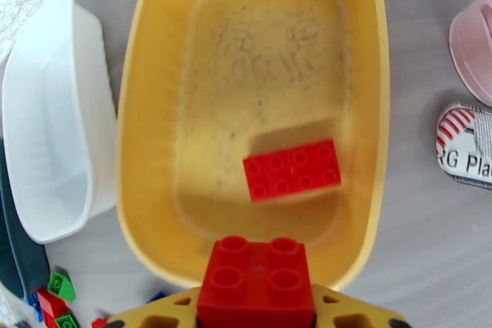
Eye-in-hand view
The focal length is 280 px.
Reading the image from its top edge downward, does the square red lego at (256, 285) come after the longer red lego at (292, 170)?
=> yes
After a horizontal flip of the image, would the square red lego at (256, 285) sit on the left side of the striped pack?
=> no
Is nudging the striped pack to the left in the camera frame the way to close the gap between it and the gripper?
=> yes
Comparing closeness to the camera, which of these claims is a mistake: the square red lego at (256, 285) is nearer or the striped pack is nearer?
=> the striped pack is nearer
